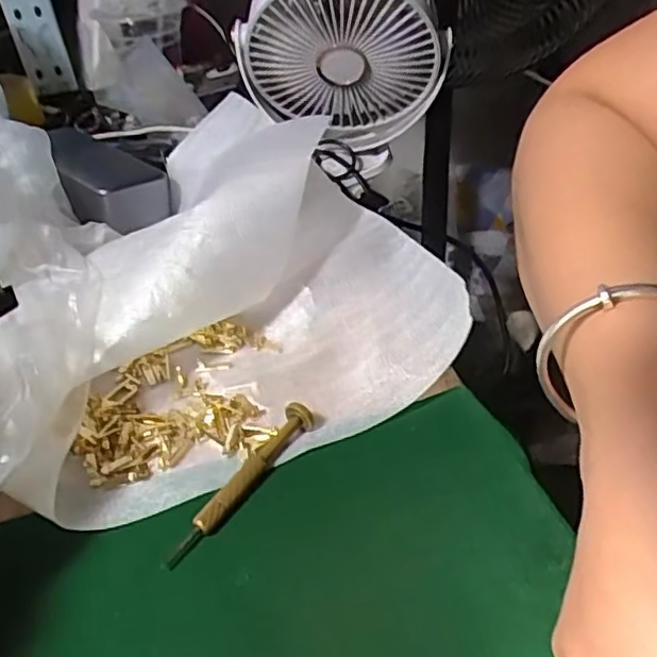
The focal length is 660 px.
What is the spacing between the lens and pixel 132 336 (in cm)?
33.2

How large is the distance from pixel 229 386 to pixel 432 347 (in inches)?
4.23

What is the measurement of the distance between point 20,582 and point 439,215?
1.11 metres

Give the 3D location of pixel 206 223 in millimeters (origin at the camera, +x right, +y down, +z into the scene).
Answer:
(-64, -55, 348)

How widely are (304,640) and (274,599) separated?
0.02 m

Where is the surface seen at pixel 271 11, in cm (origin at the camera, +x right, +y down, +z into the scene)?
(-4.0, -22.2, 46.3)

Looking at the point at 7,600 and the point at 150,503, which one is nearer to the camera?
the point at 7,600

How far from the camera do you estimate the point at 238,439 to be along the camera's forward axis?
0.32 metres

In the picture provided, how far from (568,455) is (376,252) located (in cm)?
102.0

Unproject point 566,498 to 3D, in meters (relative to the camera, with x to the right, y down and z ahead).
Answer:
(0.411, 0.294, 1.147)

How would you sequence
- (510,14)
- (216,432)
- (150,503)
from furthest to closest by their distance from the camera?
(510,14) → (216,432) → (150,503)

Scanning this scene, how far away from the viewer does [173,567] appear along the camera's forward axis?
10.48 inches

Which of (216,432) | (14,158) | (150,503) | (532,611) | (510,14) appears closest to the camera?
(532,611)

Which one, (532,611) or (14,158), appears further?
(14,158)

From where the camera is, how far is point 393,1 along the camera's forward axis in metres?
0.46

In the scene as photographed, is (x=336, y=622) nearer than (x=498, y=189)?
Yes

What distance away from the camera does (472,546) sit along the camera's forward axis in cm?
26.5

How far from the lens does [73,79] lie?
74.5 cm

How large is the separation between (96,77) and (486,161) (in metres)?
0.95

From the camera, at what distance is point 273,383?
1.136 ft

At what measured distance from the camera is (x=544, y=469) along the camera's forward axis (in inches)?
49.67

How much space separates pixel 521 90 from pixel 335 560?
1362mm

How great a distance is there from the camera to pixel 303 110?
55.8 centimetres
